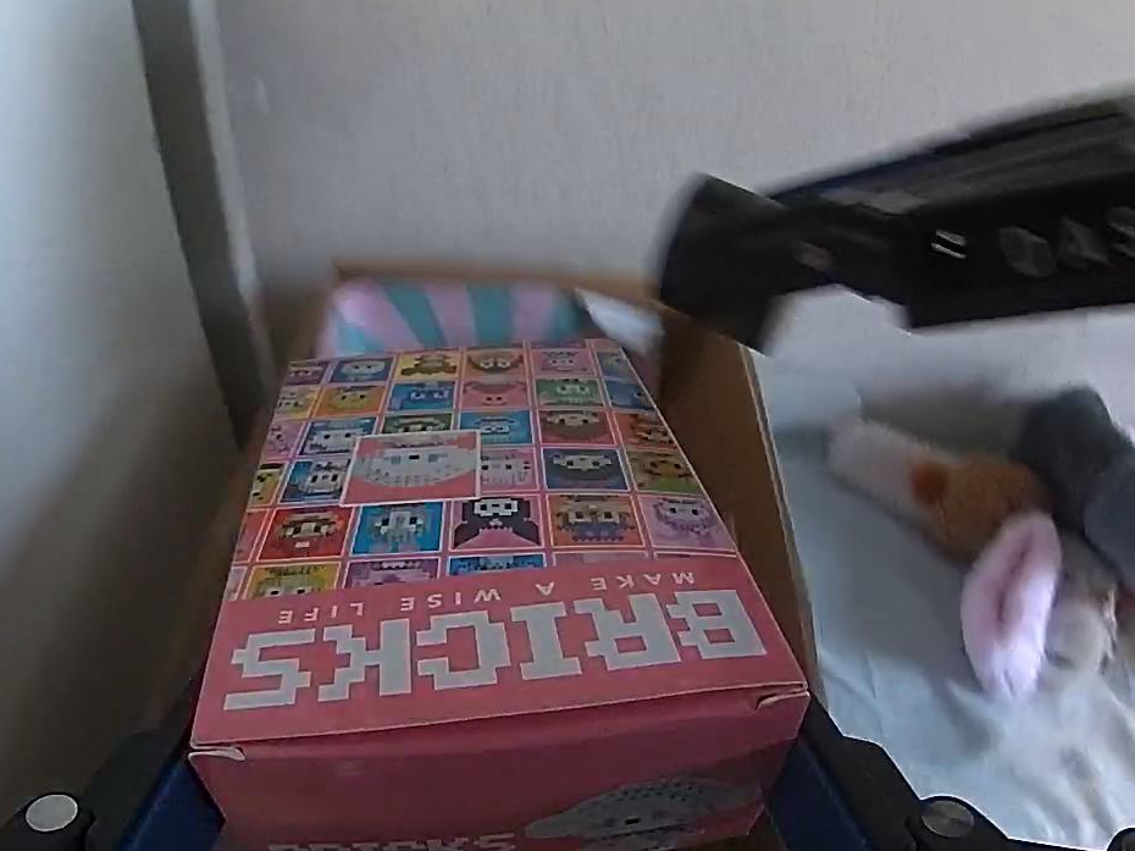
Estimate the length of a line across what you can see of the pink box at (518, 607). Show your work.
Actual size ≈ 7.6 cm
Edges: (215, 633), (754, 587)
Size in pixels = √((754 − 215)² + (633 − 587)²) = 541 px
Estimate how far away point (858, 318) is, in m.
0.33
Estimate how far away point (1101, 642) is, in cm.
29.2
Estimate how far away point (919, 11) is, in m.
0.21
